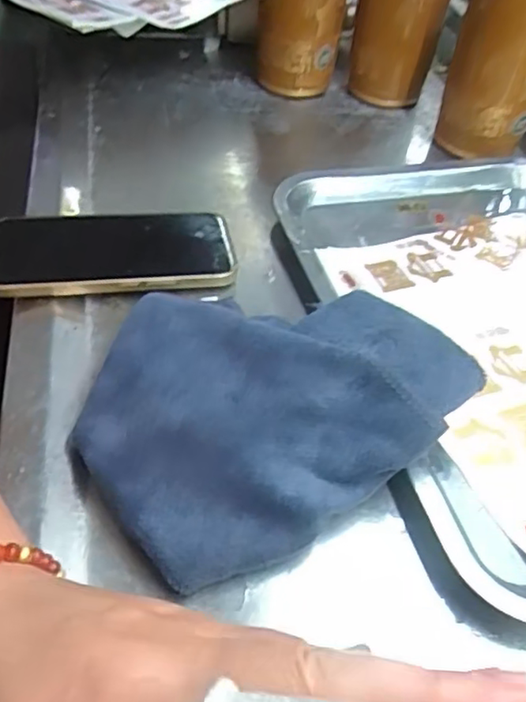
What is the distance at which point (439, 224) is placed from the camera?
489mm

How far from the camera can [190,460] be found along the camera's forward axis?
0.287m

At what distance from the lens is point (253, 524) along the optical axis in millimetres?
279

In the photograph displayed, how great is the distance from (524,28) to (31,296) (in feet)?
1.537

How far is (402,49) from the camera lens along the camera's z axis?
0.653 metres

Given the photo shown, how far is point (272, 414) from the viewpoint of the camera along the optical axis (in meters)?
0.289

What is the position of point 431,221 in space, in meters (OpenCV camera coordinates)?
(0.136, -0.104, 0.493)

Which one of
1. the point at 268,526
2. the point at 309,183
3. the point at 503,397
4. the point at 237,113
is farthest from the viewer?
the point at 237,113

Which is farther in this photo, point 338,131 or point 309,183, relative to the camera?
point 338,131

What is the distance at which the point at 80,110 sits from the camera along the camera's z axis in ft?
1.883

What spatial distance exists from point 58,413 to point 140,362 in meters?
0.055

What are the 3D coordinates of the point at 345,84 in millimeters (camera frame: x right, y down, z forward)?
(88, -284, 649)

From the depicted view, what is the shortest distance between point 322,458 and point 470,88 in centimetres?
47.8

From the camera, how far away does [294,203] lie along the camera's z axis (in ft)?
1.552

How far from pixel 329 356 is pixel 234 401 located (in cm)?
5.0

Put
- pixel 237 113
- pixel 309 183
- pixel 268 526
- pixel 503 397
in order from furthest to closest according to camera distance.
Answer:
1. pixel 237 113
2. pixel 309 183
3. pixel 503 397
4. pixel 268 526

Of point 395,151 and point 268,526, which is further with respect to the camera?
point 395,151

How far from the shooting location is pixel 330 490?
291 mm

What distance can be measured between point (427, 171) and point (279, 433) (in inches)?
12.93

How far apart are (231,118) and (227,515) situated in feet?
1.415

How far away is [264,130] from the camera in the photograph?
580 mm

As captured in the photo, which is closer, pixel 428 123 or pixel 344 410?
pixel 344 410

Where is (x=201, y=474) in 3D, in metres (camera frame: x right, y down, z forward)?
(-0.028, 0.056, 0.285)
